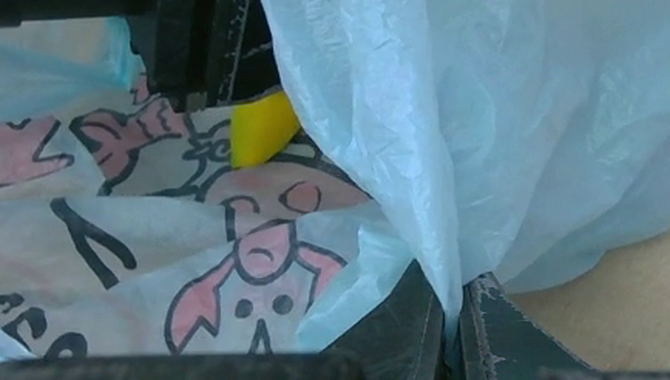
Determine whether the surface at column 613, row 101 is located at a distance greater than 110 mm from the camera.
Yes
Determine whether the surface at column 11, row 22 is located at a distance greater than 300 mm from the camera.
No
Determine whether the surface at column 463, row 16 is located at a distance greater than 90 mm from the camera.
Yes
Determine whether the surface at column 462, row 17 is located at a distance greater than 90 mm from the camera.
Yes
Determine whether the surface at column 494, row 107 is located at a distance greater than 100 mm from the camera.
Yes
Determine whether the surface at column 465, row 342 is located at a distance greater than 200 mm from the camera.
No
